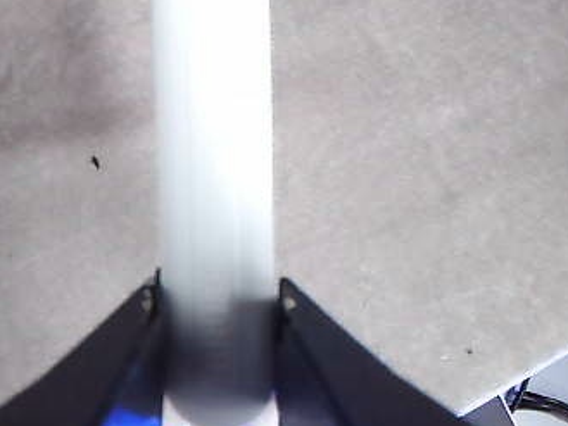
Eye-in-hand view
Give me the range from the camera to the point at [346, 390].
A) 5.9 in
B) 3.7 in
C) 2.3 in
B
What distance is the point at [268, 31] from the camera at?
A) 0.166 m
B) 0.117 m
B
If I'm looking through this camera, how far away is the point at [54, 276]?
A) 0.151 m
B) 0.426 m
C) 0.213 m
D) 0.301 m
D
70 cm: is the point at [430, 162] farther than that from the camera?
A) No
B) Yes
A
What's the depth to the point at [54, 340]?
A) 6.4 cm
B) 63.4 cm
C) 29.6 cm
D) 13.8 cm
C
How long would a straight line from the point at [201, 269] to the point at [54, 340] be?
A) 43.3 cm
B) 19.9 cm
B
